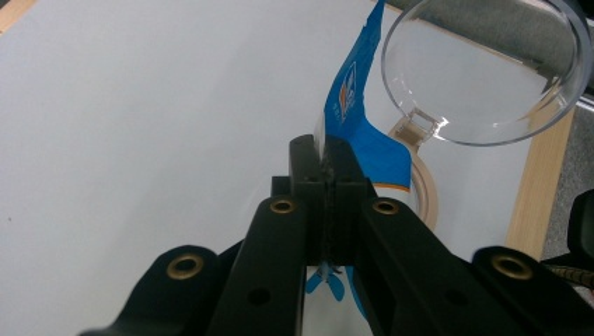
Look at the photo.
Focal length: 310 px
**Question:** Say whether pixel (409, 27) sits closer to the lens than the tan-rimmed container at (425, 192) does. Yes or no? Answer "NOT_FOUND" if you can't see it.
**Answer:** yes

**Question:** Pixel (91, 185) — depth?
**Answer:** 0.252 m

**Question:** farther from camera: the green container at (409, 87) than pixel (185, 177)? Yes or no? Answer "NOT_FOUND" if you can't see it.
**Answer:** NOT_FOUND

